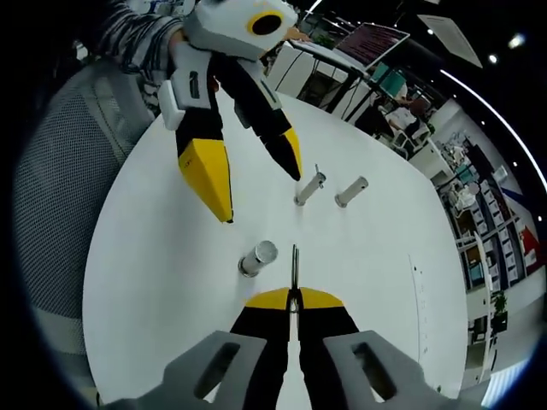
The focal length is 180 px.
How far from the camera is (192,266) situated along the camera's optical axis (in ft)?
0.551

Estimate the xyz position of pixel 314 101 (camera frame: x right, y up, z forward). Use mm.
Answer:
(396, 1401, 2038)

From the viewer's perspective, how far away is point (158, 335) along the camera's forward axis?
114mm

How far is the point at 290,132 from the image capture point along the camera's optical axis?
0.146m

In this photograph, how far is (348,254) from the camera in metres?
0.263

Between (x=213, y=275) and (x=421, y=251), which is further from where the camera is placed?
(x=421, y=251)

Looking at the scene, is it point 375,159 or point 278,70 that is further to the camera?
point 278,70

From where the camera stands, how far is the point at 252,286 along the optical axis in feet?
0.607

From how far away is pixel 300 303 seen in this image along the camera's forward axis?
9.1 centimetres

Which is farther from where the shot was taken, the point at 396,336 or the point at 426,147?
the point at 426,147

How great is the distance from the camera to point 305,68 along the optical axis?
1385mm

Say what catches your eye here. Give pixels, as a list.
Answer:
- thin grey wire cotter pin (295, 260)

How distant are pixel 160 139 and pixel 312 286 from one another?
31.2 centimetres

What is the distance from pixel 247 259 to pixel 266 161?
0.564 feet

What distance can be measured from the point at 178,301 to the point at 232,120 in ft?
1.015

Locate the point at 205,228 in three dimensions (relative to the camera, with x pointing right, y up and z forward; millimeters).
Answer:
(-91, -23, 195)

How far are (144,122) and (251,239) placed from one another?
275 mm

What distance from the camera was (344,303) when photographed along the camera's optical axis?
218 mm
